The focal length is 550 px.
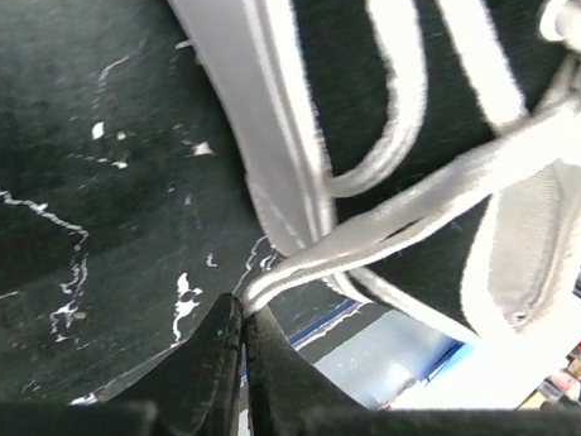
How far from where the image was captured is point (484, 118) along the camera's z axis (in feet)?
0.318

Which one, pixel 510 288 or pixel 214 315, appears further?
pixel 510 288

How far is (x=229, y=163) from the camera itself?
163mm

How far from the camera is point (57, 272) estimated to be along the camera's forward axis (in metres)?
0.141

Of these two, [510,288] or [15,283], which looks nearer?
[15,283]

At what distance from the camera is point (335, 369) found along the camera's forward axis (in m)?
0.423

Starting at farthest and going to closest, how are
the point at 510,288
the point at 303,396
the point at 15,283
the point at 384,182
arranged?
the point at 510,288 → the point at 15,283 → the point at 384,182 → the point at 303,396

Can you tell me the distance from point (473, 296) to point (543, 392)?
10.755 feet

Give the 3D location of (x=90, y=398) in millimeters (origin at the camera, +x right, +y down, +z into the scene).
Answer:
(-75, 67, 196)

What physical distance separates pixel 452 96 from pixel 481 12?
14 mm

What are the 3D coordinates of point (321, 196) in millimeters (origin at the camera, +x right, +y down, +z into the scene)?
(6, -4, 118)

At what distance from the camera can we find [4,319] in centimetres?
13.8

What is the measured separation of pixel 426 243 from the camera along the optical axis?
0.125 meters

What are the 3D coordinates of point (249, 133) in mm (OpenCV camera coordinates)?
(-10, -20, 128)

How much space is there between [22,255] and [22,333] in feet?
0.101

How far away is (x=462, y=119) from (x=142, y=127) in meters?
0.073

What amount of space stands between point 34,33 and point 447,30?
2.81 inches

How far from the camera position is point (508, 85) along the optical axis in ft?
0.306

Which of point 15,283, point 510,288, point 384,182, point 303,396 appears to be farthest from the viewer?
point 510,288

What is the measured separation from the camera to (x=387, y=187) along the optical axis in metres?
0.111

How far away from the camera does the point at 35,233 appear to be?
0.417 ft

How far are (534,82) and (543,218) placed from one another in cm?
7.5

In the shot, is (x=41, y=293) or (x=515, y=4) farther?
(x=41, y=293)
